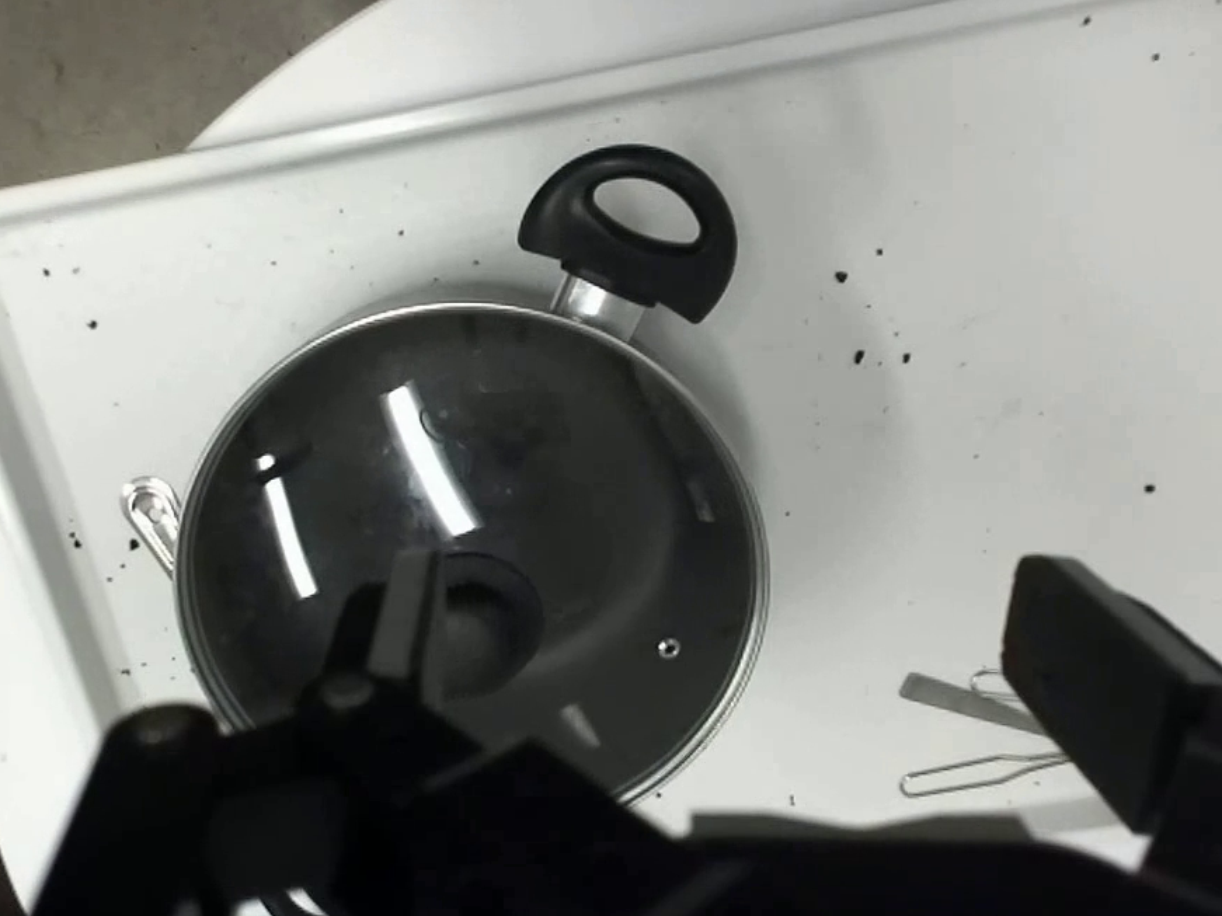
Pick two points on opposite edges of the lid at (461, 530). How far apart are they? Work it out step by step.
Physical size ≈ 24.3 cm
Opposite edges: (195, 482), (759, 585)
Apparent size = √((759 - 195)² + (585 - 482)²) = 573 px
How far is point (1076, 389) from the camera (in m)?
0.516
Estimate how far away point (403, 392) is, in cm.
49.5
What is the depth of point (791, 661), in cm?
56.8
